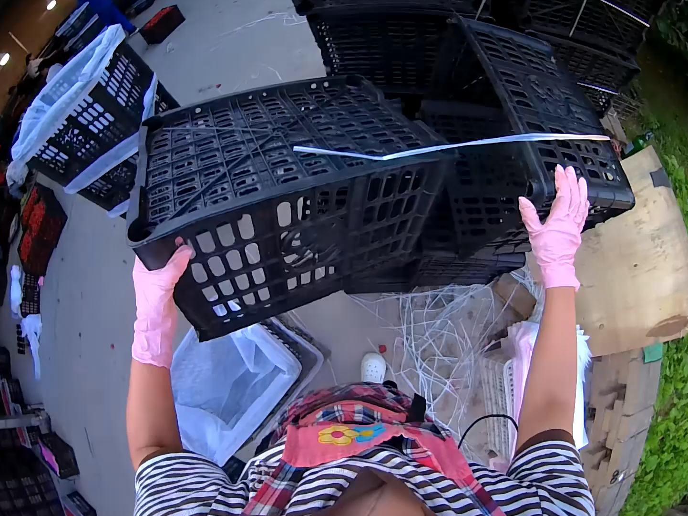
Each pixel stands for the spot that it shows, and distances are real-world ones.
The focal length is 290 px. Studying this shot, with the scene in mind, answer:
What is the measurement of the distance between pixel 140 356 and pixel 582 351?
4.221ft

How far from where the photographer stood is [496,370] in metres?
1.003

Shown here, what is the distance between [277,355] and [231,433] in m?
0.374

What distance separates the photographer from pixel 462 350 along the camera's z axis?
3.931 feet

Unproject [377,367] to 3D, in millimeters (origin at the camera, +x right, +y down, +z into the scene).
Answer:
(146, 480, 1212)

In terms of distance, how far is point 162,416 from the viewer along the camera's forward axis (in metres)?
0.275

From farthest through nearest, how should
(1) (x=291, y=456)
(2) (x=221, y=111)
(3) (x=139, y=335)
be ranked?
(2) (x=221, y=111) > (3) (x=139, y=335) > (1) (x=291, y=456)

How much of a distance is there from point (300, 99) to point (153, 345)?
0.493 meters

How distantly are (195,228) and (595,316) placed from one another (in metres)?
1.386

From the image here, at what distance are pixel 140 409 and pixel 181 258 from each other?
0.199 m

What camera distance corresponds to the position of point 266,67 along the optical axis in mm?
1748

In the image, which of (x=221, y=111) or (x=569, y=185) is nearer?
(x=569, y=185)

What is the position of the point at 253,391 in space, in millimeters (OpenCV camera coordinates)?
(-347, 509, 1000)

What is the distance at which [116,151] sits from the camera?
741 millimetres

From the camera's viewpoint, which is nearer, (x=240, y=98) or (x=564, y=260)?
(x=564, y=260)

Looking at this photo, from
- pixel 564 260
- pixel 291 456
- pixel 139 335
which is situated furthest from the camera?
pixel 564 260

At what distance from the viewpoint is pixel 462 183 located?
26.63 inches

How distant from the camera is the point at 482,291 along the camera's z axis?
1.245 metres

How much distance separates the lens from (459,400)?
3.816 ft

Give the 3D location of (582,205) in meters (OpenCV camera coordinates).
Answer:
(0.352, -0.079, 0.321)

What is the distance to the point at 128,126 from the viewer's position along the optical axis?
0.674 meters

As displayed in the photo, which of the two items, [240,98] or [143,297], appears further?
[240,98]

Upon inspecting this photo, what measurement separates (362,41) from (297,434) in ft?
2.855
